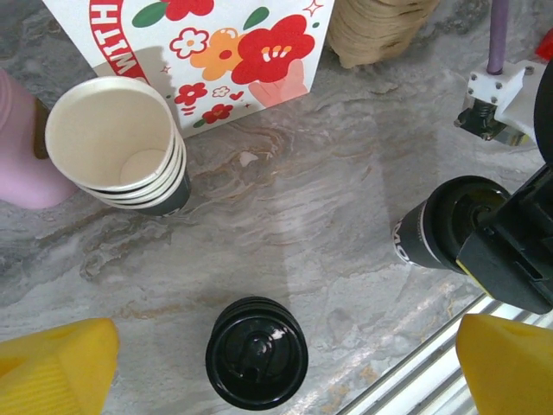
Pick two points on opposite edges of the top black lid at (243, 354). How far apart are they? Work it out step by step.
Actual span ≈ 8.7 cm
Edge pixels: (206, 354), (307, 354)
Apparent span = 307 - 206 = 101 px
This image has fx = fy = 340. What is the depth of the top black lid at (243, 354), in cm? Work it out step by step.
Distance from the camera = focal length * actual span / apparent span = 340 * 8.7 / 101 = 29.3 cm
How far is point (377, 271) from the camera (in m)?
0.395
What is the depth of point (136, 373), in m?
0.350
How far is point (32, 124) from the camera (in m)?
0.290
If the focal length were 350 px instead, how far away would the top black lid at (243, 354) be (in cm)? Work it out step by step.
Distance from the camera = focal length * actual span / apparent span = 350 * 8.7 / 101 = 30.1 cm
